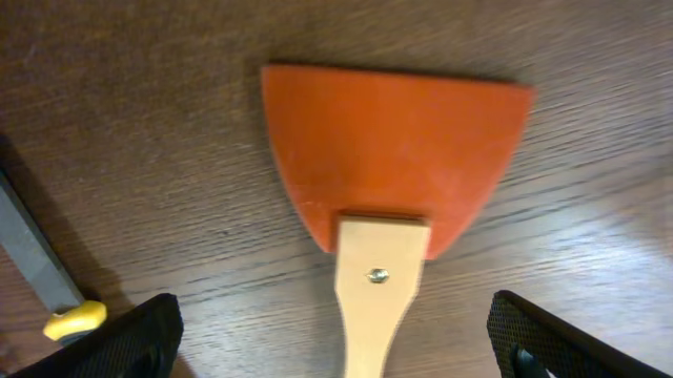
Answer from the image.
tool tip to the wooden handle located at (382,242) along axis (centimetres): 4.2
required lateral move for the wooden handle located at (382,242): right
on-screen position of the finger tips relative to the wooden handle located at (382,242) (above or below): below
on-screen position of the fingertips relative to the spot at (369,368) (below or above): above
